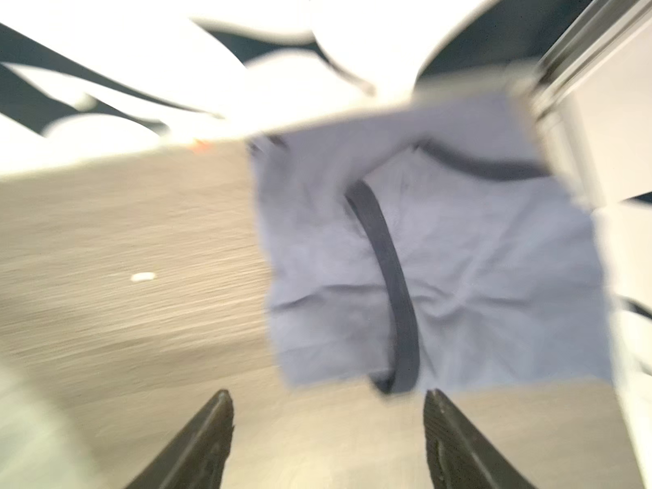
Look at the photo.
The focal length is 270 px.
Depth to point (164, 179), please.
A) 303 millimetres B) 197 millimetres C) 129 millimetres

A)

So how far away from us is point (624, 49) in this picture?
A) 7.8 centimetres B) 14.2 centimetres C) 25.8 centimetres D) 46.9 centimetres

C)

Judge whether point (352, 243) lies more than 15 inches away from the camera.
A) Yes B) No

B)

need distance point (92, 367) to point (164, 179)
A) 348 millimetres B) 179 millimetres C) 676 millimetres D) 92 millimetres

B)

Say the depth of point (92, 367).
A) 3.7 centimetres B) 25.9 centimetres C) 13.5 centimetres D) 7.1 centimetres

B)

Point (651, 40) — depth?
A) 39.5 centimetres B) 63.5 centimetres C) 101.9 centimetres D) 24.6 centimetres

D)

